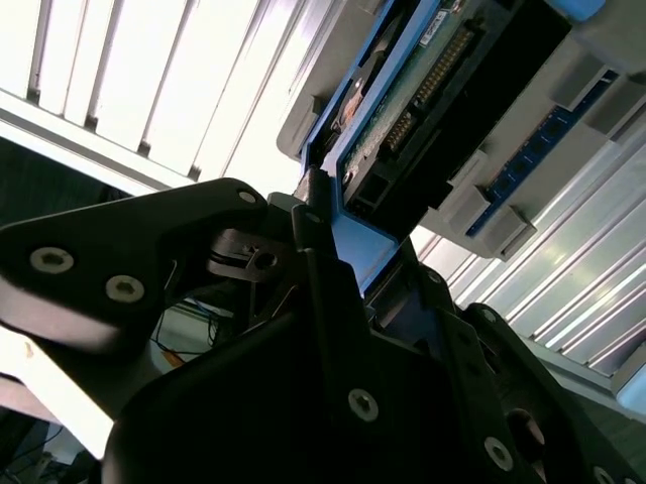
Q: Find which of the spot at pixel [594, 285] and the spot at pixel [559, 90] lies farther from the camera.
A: spot at pixel [594, 285]
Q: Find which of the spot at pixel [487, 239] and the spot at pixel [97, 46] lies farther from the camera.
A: spot at pixel [487, 239]
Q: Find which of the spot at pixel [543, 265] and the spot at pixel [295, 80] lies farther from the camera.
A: spot at pixel [543, 265]
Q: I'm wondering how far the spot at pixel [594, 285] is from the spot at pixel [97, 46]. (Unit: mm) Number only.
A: 443
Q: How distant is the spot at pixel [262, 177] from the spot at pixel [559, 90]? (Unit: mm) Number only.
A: 214
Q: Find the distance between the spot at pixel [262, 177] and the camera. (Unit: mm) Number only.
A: 310
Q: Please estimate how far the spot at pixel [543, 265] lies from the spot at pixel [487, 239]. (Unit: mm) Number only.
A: 75
